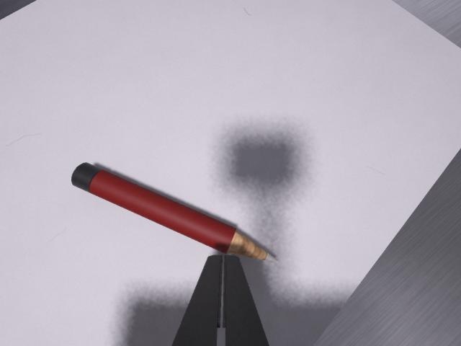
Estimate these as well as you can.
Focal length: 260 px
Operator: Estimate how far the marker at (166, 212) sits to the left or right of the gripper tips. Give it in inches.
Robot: Left by 1.5 in
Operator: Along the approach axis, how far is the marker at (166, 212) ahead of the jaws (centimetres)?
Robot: Approximately 3.2 cm
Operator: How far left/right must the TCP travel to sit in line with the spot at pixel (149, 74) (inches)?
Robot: Left by 2.5 in
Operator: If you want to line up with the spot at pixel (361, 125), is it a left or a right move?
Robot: Right
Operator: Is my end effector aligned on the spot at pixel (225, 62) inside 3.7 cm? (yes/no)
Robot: No
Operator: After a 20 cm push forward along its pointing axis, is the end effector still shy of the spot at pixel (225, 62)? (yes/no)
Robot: No
